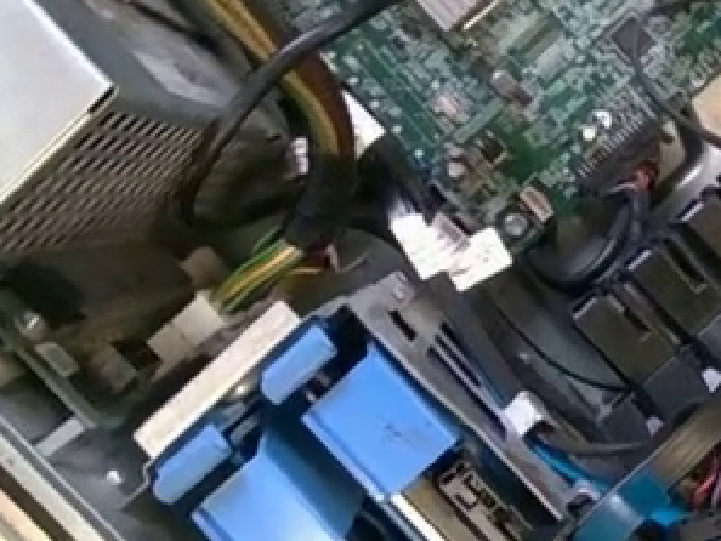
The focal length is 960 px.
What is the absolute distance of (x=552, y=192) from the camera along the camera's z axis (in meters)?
0.333

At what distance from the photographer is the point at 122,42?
0.233m

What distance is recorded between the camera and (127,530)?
0.690 ft

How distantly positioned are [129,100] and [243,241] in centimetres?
14.2

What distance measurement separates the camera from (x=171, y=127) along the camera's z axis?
0.785ft

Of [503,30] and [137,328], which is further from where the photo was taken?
[503,30]

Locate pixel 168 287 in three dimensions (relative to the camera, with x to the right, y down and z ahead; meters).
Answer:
(-0.057, 0.006, 0.301)

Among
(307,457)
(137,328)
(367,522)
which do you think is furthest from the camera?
(137,328)

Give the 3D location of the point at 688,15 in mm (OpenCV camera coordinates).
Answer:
(113, -89, 322)

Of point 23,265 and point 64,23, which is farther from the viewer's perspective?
point 23,265

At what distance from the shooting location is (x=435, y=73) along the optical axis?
0.336 metres

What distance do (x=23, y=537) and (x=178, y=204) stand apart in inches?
7.40

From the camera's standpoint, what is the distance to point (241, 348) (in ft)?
0.676

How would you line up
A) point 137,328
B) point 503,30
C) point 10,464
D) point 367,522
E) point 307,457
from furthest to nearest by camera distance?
point 503,30 > point 137,328 > point 367,522 > point 307,457 > point 10,464

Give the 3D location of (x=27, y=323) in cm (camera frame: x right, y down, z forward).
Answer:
(-7.5, 1.3, 23.3)

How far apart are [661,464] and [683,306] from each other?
100mm

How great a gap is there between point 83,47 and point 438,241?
114 millimetres

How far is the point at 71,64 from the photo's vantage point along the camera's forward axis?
7.80 inches

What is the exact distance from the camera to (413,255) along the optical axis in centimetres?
27.8

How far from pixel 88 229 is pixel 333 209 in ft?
0.211

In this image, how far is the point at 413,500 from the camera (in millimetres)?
209

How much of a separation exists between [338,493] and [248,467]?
0.083ft

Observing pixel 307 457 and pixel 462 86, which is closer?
pixel 307 457
